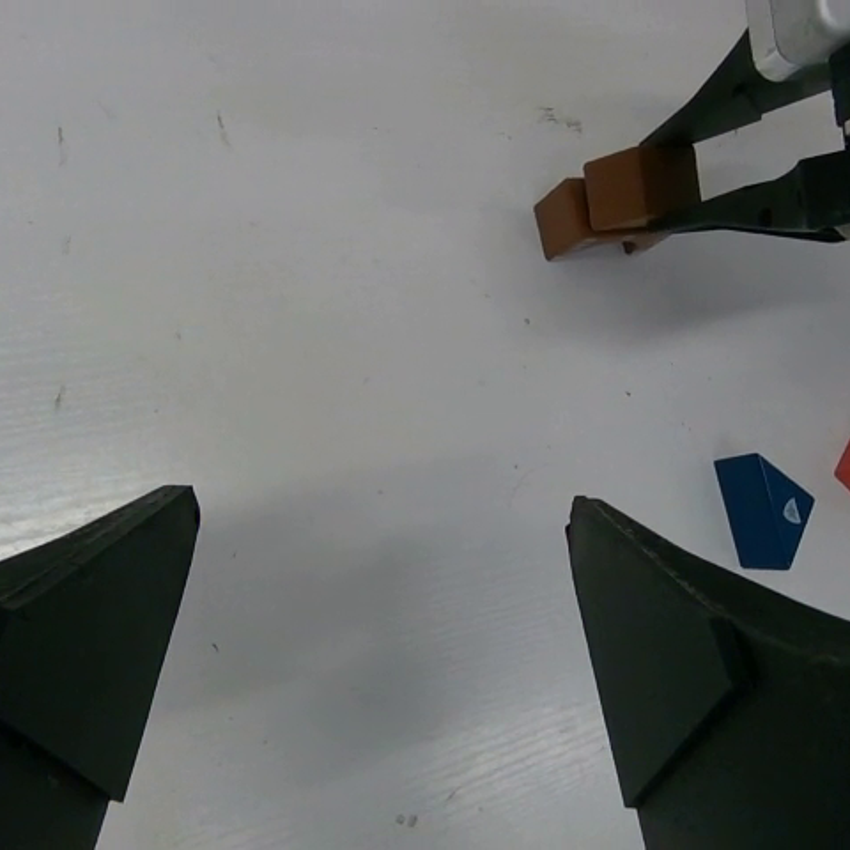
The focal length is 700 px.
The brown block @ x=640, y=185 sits 8.5 inches from the gripper's fingertips.
